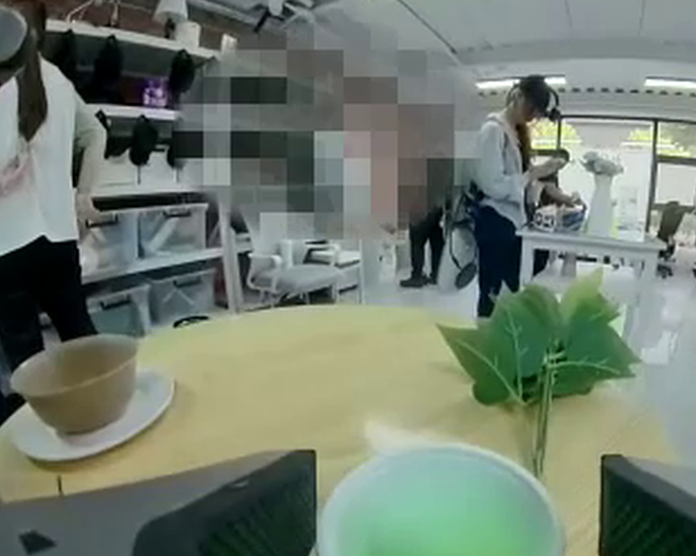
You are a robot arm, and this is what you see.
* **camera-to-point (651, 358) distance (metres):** 1.5
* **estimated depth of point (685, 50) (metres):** 2.0
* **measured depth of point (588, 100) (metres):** 3.7
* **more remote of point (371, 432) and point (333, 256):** point (333, 256)
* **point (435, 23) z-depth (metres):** 3.1
